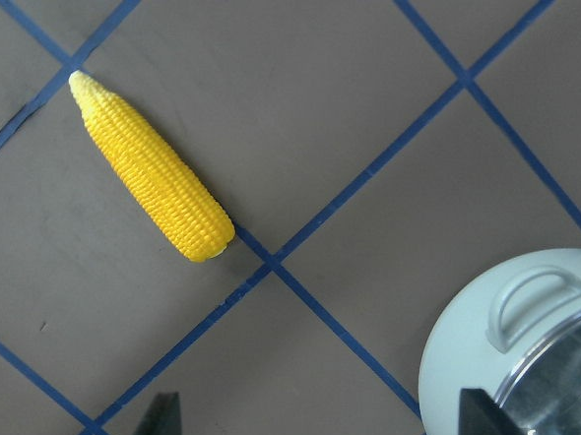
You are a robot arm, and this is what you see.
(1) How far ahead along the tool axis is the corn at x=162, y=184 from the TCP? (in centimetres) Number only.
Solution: 20.8
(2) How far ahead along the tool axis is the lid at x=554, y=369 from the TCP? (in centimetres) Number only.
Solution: 24.0
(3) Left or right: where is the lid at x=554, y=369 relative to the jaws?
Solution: right
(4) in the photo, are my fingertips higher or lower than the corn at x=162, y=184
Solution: lower
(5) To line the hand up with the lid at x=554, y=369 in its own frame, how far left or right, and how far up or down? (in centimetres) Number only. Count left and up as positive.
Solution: [-23.5, -8.7]
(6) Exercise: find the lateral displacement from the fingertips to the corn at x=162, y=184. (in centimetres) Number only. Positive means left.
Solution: +10.5
